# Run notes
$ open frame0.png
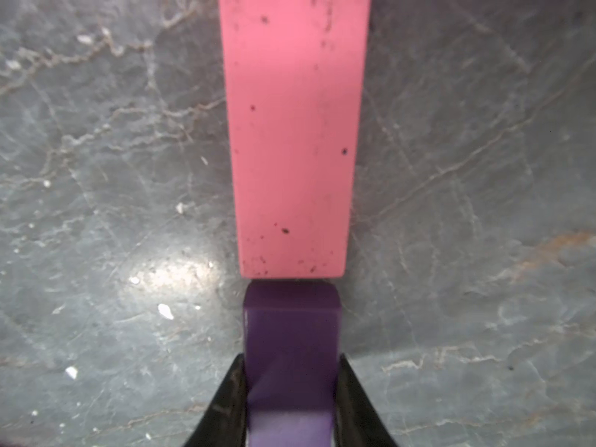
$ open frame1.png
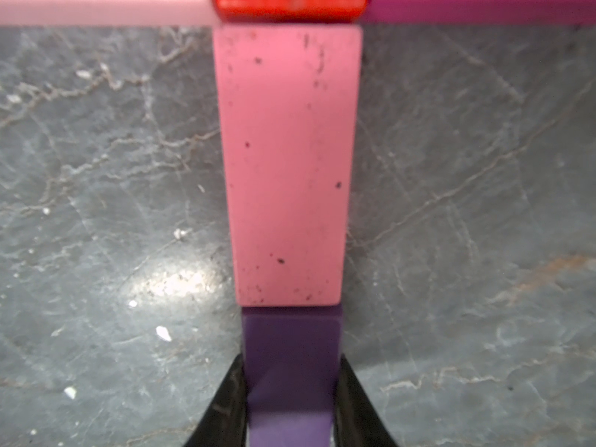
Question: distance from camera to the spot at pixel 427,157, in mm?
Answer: Approximately 71 mm

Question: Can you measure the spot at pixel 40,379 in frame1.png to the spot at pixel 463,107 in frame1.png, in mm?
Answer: Approximately 171 mm

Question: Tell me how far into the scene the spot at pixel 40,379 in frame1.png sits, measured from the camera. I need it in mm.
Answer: Approximately 96 mm

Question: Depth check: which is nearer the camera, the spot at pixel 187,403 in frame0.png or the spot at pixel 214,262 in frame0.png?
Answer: The spot at pixel 214,262 in frame0.png

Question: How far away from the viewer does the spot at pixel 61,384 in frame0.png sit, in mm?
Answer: Approximately 101 mm

